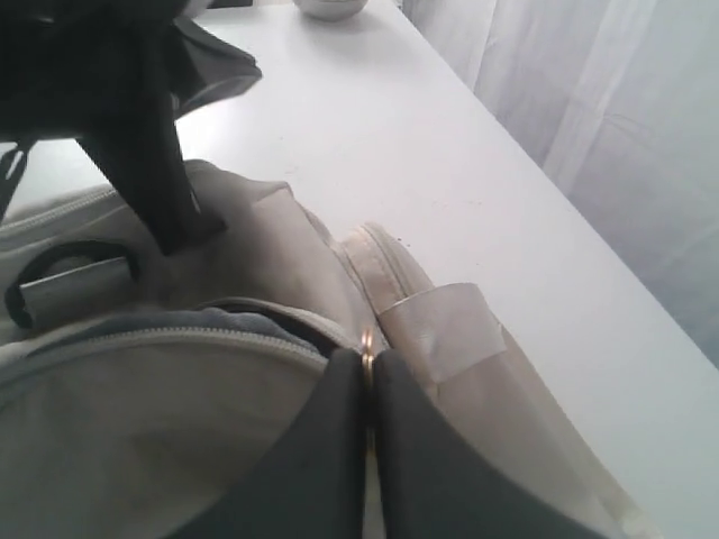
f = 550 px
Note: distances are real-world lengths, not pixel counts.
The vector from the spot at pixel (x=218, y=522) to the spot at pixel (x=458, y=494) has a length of 0.028 m.
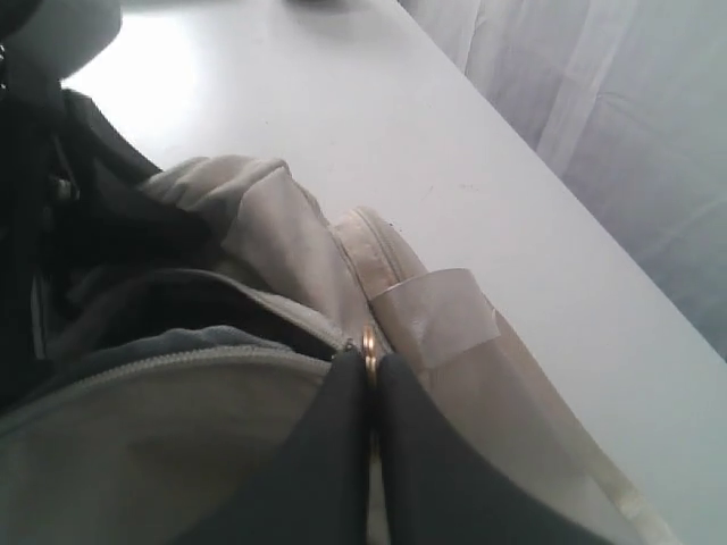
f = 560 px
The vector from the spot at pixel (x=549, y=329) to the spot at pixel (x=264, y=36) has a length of 0.586 m.
